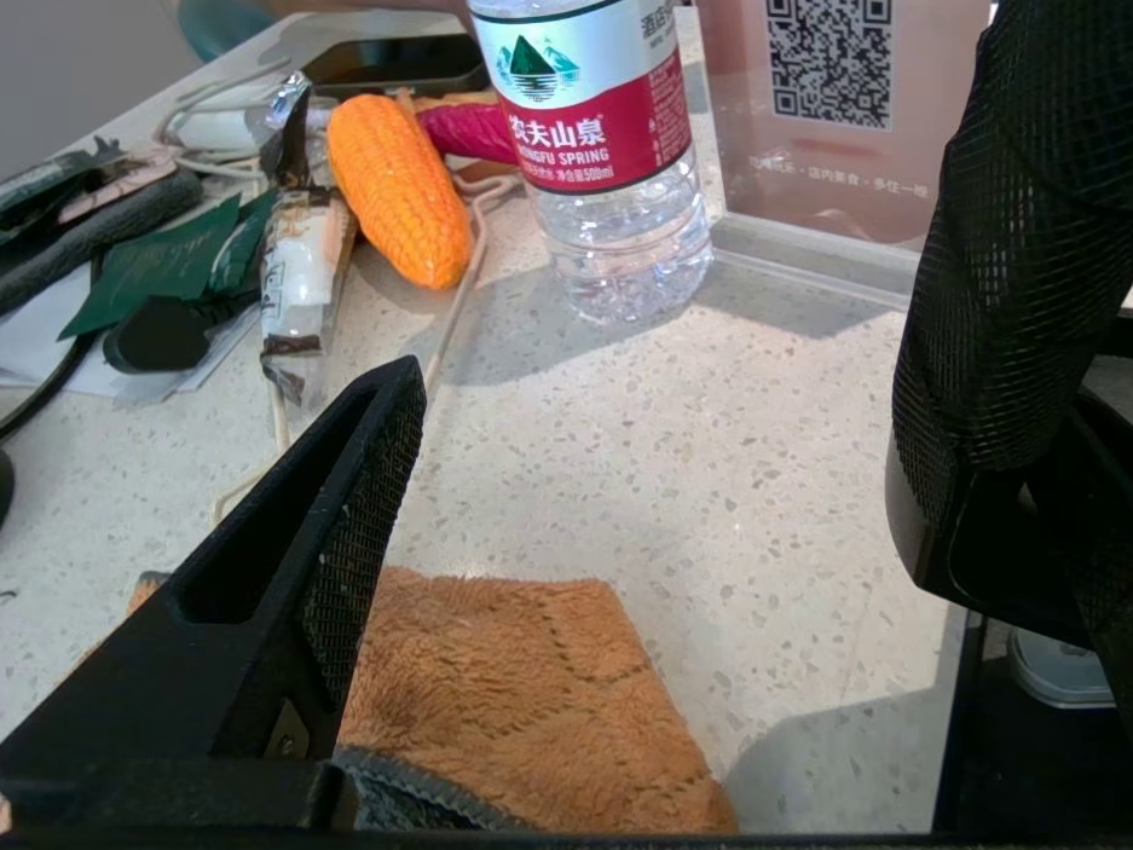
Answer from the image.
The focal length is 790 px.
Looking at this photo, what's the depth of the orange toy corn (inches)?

13.6 in

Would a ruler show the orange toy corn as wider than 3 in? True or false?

false

